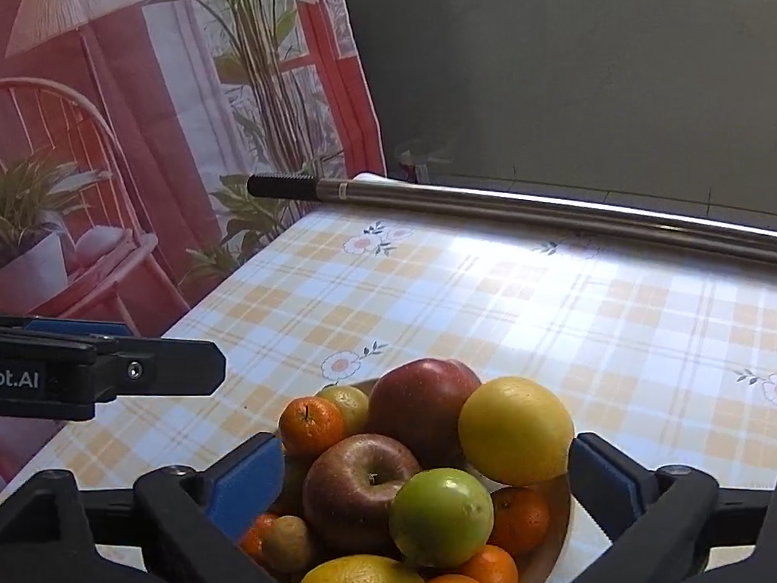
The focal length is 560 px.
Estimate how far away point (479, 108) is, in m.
1.594
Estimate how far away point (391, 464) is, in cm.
27.1
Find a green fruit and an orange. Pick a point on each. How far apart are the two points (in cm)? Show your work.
Green fruit: pixel (440, 517), depth ~ 22.0 cm
Orange: pixel (520, 510), depth ~ 26.1 cm
Difference across the image ~ 4.3 cm
Depth difference = 26.1 - 22.0 = 4.1 cm
Distance = sqrt(difference across the image**2 + depth difference**2) = sqrt(4.3**2 + 4.1**2) = 5.9 cm
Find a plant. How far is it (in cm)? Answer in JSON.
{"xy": [19, 201], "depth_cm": 63.6}
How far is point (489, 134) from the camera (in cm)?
162.5
